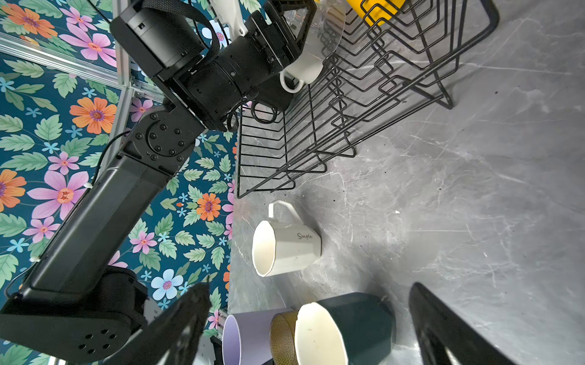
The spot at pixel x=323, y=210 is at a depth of 0.404 metres.
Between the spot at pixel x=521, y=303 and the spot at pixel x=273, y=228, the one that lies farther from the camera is the spot at pixel x=273, y=228.
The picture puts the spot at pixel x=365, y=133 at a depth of 0.350 metres.
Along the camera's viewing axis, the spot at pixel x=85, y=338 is 0.240 metres out.
